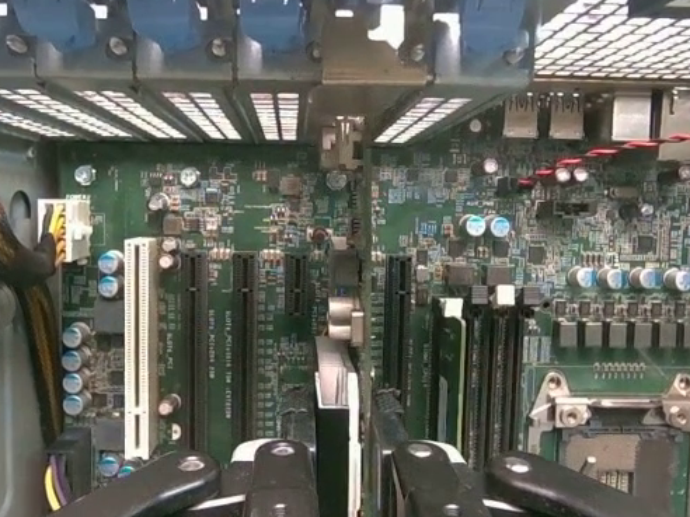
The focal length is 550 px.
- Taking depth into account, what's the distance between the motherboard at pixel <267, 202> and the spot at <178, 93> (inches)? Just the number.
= 4
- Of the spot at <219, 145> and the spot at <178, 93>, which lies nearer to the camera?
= spot at <178, 93>
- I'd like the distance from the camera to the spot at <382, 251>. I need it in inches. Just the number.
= 9
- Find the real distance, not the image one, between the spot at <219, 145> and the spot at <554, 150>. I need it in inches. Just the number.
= 5
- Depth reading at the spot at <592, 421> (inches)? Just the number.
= 9
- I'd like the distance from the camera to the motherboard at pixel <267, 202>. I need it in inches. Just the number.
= 9
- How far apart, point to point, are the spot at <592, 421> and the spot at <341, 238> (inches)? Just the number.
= 5
